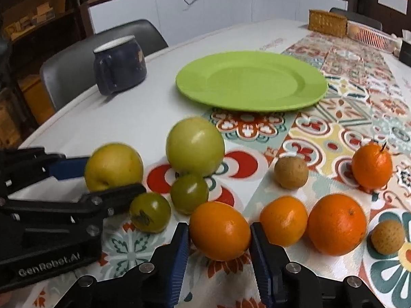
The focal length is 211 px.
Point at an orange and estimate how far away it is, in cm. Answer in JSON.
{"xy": [219, 230], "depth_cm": 10.2}
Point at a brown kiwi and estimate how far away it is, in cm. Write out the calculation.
Position in the image: (292, 172)
Endpoints: (289, 155), (292, 190)
Size in the image = √((292 − 289)² + (190 − 155)²) = 35 px
True size ≈ 2.6 cm
Depth = focal length × true size / size in the image = 211 × 2.6 / 35 = 15.7 cm
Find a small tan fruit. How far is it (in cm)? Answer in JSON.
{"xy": [387, 237], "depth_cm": 10.4}
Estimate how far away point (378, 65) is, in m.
0.41
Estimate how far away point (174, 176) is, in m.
0.18
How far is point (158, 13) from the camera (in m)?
0.86
